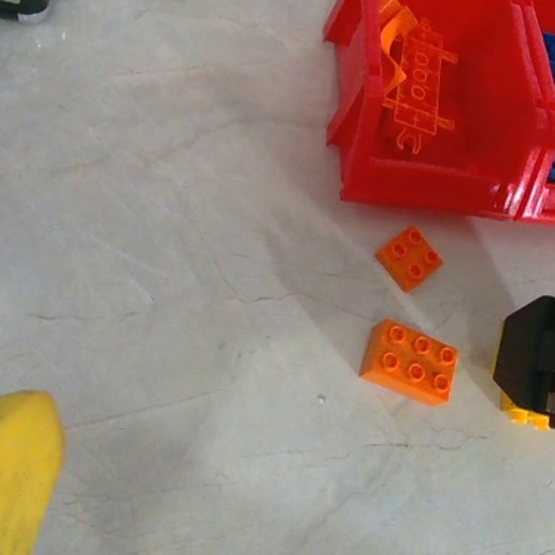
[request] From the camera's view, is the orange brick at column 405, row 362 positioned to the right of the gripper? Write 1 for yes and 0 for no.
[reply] 1
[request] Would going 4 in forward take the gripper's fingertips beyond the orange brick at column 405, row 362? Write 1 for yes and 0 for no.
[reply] 0
